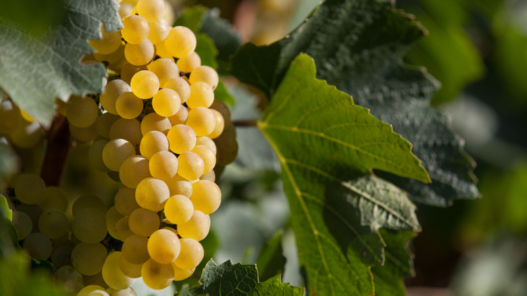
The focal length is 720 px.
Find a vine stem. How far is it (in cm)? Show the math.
Location: (56, 151)
Edges: (50, 185), (62, 115)
Size in the image = sqrt((62 - 50)^2 + (185 - 115)^2) = 71 px
Real size: about 3.4 cm
Distance from the camera = focal length * real size / size in the image = 720 * 3.4 / 71 = 34.5 cm
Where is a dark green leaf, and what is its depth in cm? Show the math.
Location: (271, 258)
Edges: (264, 280), (280, 230)
Size in the image = sqrt((280 - 264)^2 + (280 - 230)^2) = 52 px
Real size: about 2.8 cm
Distance from the camera = focal length * real size / size in the image = 720 * 2.8 / 52 = 38.8 cm
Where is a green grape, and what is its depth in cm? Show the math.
Location: (115, 273)
Edges: (108, 255), (122, 288)
Size in the image = sqrt((122 - 108)^2 + (288 - 255)^2) = 36 px
Real size: about 1.5 cm
Distance from the camera = focal length * real size / size in the image = 720 * 1.5 / 36 = 30.0 cm
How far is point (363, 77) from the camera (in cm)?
40.3
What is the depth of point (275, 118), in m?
0.391
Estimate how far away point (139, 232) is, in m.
0.287
